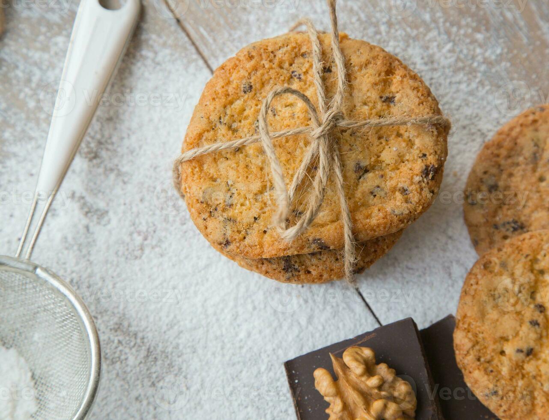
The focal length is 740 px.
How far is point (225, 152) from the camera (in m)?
0.214
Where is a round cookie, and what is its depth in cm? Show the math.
Location: (367, 153)
Edges: (180, 169), (446, 127)
Span in the image = √((446 − 180)² + (169 − 127)²) = 269 px
Real span ≈ 7.7 cm
Distance from the camera = focal length × real span / span in the image = 740 × 7.7 / 269 = 21.2 cm
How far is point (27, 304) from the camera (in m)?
0.245
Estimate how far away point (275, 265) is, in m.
0.221
